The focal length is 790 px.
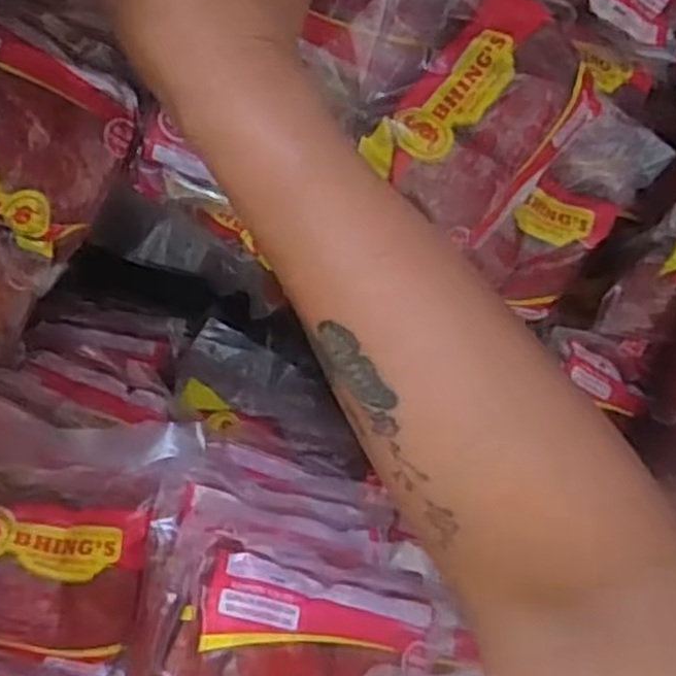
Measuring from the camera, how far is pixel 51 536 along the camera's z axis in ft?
1.238

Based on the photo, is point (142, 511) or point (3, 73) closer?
point (3, 73)

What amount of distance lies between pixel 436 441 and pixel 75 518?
0.210 m

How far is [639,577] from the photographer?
0.240 metres

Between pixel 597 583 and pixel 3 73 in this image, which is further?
pixel 3 73

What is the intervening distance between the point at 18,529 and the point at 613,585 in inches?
10.39

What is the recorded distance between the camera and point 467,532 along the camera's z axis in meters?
0.259

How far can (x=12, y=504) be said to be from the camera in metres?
0.380

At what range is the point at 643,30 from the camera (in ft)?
1.374

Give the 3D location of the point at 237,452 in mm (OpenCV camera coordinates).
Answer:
(-61, 68, 487)

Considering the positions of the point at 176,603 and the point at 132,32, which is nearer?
the point at 132,32

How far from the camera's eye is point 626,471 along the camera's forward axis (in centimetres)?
25.2

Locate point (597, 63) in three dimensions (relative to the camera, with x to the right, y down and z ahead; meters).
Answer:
(0.146, -0.155, 0.438)

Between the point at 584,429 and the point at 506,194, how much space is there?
0.182 m

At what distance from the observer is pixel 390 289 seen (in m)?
0.263

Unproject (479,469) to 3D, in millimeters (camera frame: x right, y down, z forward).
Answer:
(43, 40, 251)

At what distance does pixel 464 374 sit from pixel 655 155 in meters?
0.272

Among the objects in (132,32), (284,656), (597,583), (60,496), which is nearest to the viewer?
(597,583)

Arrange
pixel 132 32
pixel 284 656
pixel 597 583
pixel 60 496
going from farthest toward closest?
pixel 60 496 > pixel 284 656 > pixel 132 32 > pixel 597 583

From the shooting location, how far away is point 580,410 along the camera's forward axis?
0.258m

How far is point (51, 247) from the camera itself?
0.408 m

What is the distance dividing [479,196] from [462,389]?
0.551 ft

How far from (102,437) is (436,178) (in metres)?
0.210
